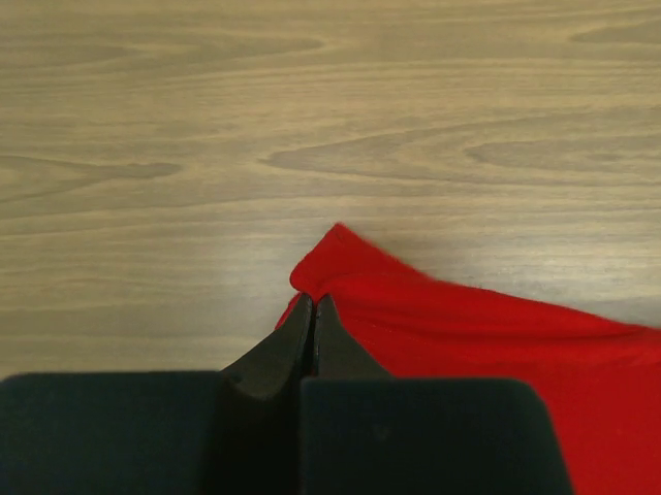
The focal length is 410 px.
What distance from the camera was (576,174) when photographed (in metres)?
0.23

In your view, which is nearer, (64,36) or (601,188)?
(601,188)

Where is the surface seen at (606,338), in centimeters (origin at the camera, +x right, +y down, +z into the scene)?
(15.4, 4.9, 22.6)

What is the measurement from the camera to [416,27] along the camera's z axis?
0.24 m

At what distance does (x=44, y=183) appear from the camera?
0.25 meters

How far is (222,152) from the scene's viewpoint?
0.25 m

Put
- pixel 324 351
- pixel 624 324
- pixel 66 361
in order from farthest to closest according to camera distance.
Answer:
pixel 66 361
pixel 624 324
pixel 324 351

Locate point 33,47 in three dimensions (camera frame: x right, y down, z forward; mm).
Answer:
(-192, -131, 257)

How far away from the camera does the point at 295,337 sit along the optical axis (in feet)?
0.33

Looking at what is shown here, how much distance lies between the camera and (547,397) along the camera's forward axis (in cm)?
22.7

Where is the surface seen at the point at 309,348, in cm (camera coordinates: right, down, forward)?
(-0.6, 2.3, 9.9)

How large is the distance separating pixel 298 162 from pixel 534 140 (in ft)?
0.46

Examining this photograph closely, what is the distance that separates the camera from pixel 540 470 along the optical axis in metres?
0.03

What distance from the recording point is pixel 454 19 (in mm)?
242

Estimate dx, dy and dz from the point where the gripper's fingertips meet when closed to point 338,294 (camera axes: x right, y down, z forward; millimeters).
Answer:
(9, 4, 72)

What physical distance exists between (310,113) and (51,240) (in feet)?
0.59

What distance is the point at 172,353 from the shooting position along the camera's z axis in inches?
9.59

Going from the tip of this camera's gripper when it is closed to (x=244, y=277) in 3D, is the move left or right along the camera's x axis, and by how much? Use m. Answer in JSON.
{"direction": "left", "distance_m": 0.047}

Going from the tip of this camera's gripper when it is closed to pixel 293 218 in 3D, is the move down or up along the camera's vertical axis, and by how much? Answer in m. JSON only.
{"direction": "up", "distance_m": 0.039}

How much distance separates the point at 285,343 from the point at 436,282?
154 millimetres

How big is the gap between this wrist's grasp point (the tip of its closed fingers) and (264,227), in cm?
10.6

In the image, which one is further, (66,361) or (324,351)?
(66,361)

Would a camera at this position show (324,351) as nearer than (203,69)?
Yes

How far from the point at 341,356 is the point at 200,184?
0.624 ft

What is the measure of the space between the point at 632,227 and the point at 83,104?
0.34 metres

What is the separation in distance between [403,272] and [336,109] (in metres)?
0.11

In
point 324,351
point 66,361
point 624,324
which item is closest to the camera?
point 324,351
